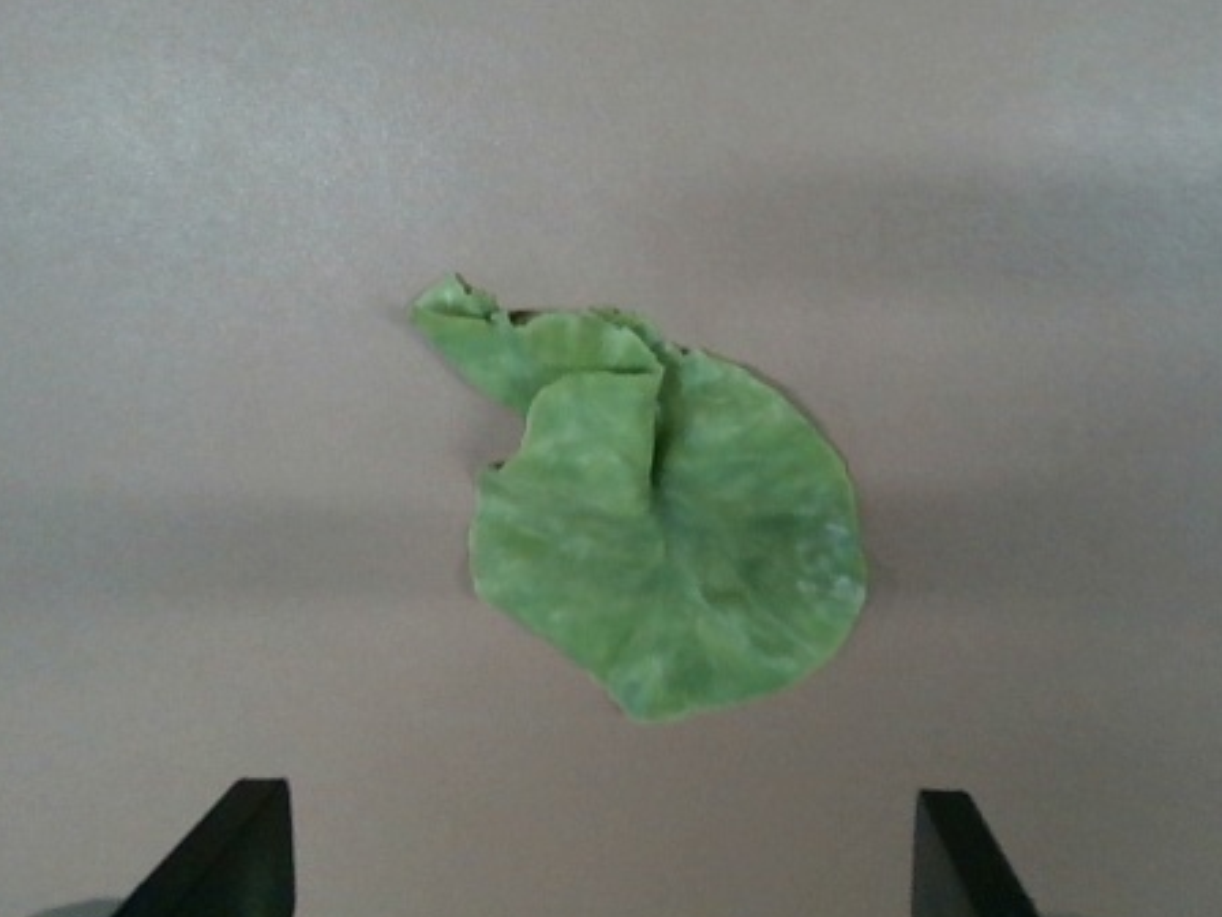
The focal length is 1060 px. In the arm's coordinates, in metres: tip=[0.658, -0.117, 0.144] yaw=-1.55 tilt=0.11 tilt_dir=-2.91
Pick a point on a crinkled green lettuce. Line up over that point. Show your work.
Crinkled green lettuce: at (666, 530)
Spot straight below the gripper: (623, 566)
Error right in the image ~ 0.012 m
Error up in the image ~ 0.010 m
Image right, in the arm's axes = (cos(yaw), sin(yaw)) = (cos(-1.55), sin(-1.55)) = (0.021, -1.000)
Image up, in the arm's axes = (-sin(yaw), cos(yaw)) = (1.000, 0.021)
Move = error right * image right + error up * image up = 0.012 * (0.021, -1.000) + 0.010 * (1.000, 0.021) = (0.010, -0.012) m
Goal = tip + move = (0.658, -0.117) + (0.010, -0.012) = (0.668, -0.129) m
Distance to move = sqrt(0.010**2 + (-0.012)**2) = 0.016 m
Already lined up (within 0.02 m)? 0.016 < 0.02, so yes
